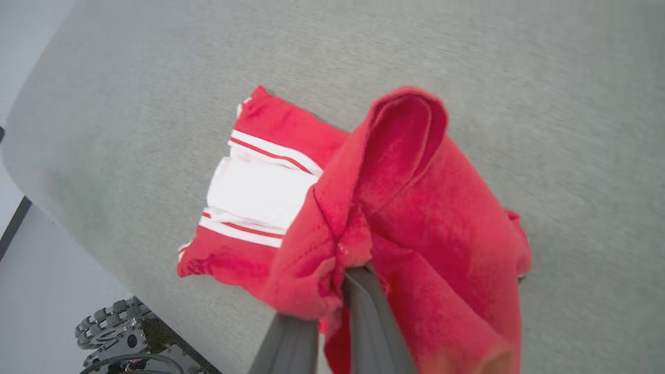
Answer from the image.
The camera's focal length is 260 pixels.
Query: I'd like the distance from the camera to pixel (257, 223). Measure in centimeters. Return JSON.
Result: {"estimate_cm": 21.9}
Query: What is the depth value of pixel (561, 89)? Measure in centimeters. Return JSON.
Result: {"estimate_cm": 20.4}
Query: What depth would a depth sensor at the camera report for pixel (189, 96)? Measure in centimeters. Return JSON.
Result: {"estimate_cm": 27.8}
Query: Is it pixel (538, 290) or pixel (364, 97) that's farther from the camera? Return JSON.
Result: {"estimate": "pixel (364, 97)"}
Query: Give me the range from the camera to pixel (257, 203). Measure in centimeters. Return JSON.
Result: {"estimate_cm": 21.9}
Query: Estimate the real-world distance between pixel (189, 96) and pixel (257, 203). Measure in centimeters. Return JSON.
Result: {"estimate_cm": 15.8}
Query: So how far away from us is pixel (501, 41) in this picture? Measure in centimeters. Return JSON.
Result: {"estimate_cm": 22.4}
